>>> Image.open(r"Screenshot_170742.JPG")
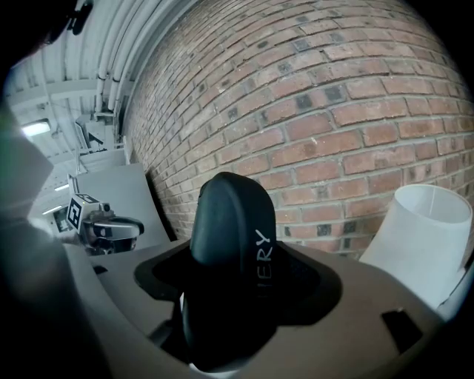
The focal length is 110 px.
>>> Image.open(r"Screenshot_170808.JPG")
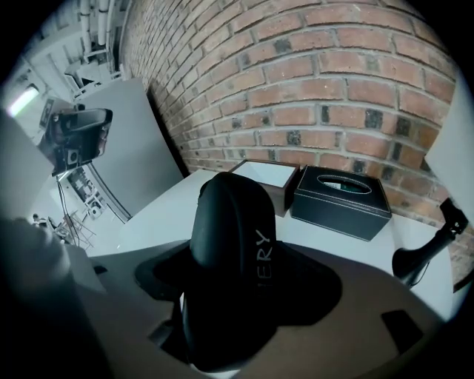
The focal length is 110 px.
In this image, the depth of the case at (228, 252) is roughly 8 cm.
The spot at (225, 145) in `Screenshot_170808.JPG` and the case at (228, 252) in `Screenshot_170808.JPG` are 44 cm apart.
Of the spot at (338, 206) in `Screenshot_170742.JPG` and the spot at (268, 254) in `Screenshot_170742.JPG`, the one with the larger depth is the spot at (338, 206) in `Screenshot_170742.JPG`.
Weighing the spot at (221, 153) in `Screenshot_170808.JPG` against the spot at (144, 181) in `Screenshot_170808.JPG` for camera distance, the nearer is the spot at (221, 153) in `Screenshot_170808.JPG`.
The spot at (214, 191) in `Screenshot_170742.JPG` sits 10 cm from the camera.
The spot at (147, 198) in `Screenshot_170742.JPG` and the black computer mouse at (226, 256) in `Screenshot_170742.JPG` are 91 cm apart.
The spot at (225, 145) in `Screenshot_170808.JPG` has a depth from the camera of 46 cm.
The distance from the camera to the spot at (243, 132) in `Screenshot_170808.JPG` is 36 cm.
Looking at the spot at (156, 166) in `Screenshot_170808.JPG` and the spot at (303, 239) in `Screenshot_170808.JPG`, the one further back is the spot at (156, 166) in `Screenshot_170808.JPG`.
